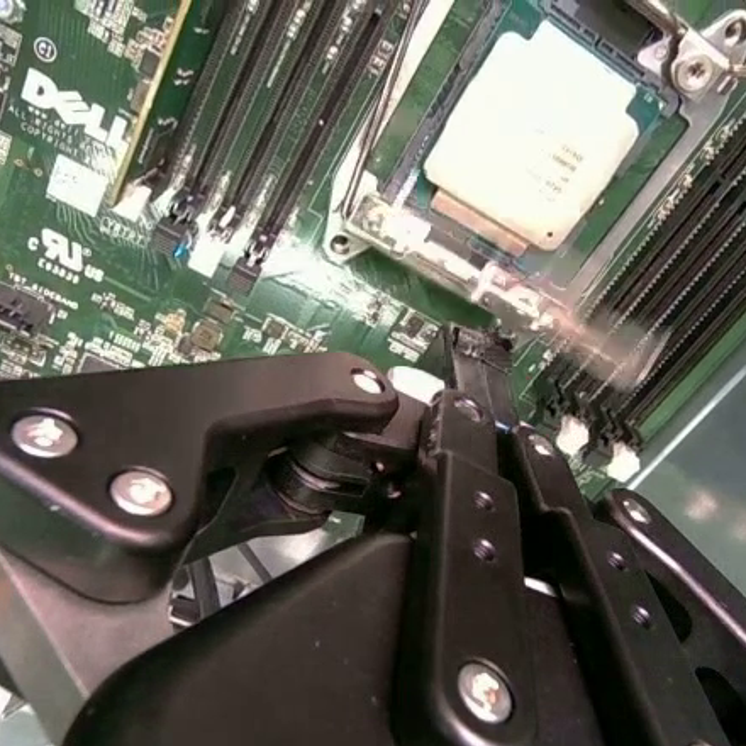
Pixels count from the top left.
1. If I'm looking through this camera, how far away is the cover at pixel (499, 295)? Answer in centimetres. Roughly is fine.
The depth is 19 cm.
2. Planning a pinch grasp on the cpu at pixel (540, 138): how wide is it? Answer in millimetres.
Close to 42 mm.
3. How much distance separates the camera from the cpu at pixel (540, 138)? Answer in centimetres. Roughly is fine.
16 cm or so.
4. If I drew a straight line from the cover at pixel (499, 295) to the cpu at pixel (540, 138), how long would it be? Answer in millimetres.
That's roughly 43 mm.
